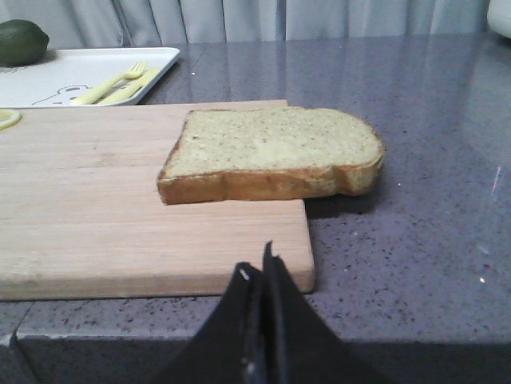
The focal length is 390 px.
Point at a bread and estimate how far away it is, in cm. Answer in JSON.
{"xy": [271, 152], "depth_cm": 25.7}
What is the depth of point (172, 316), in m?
0.187
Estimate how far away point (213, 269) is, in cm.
19.2
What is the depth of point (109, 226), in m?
0.226
